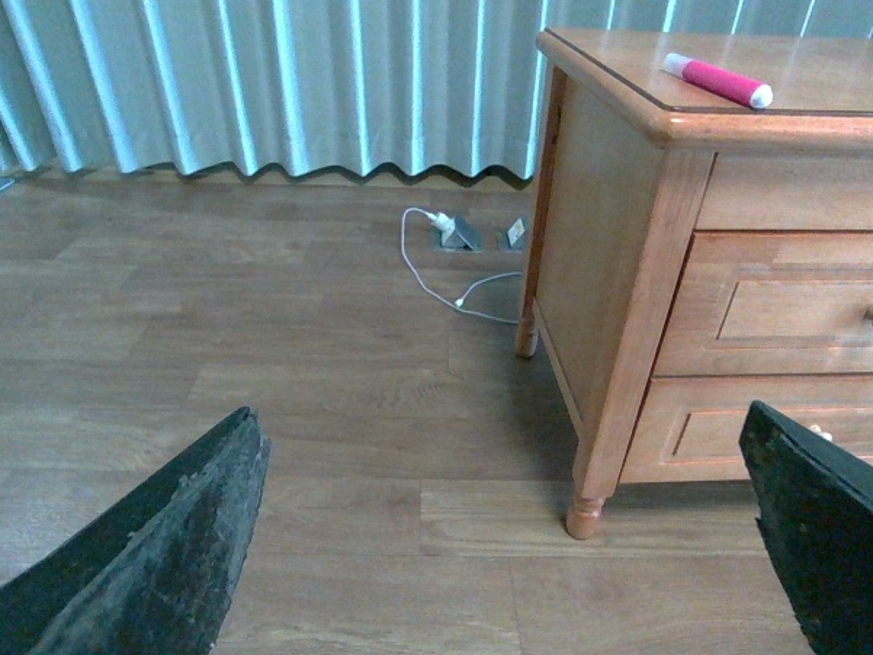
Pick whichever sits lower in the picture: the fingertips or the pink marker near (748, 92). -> the fingertips
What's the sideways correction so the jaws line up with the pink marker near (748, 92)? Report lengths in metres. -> 0.204 m right
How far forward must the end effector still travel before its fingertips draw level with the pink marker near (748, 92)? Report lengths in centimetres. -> 34.2 cm
